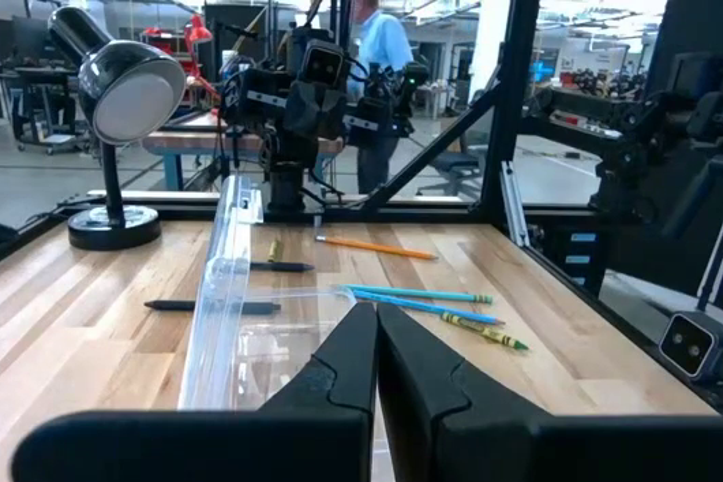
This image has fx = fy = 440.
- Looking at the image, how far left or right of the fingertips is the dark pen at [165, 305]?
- 19.9 cm to the left.
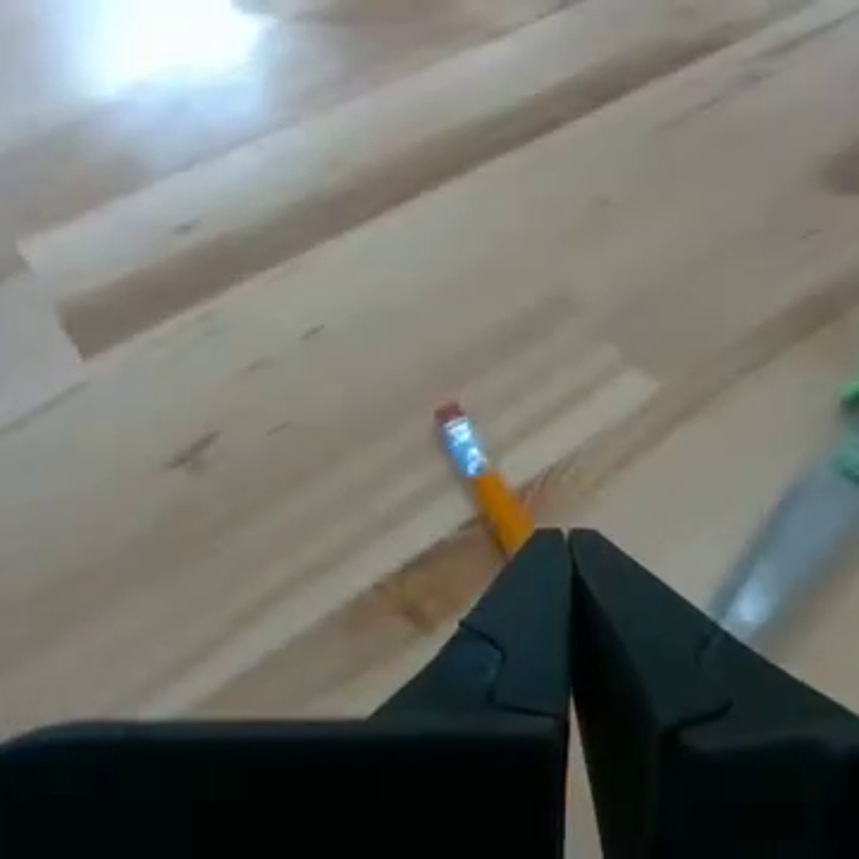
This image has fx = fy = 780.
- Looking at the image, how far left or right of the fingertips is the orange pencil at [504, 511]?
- 1.0 cm to the left.
